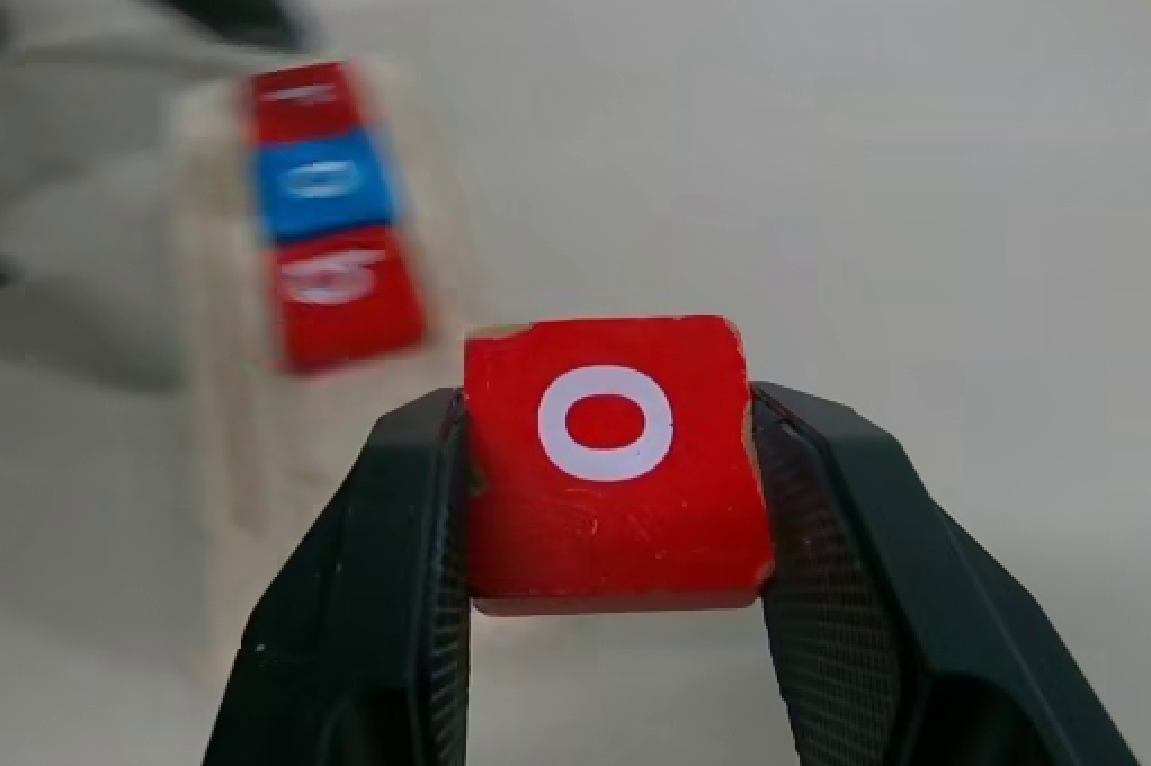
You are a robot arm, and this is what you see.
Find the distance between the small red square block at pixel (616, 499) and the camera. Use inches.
3.5 inches.
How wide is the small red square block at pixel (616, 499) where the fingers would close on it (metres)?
Looks like 0.028 metres.
